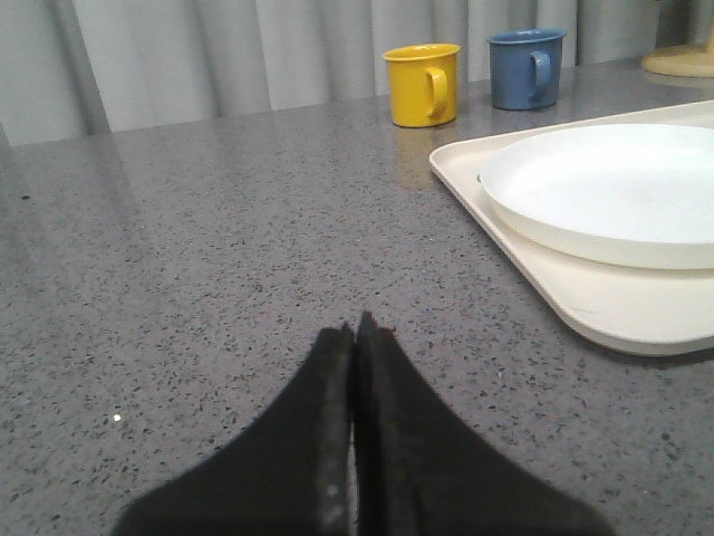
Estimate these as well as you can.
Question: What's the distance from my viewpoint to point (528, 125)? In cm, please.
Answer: 52

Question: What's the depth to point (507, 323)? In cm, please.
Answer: 25

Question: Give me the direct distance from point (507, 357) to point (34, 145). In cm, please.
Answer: 66

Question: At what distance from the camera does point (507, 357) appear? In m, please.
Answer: 0.23

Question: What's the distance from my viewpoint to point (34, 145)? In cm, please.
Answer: 68

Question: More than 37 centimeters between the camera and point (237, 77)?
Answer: Yes.

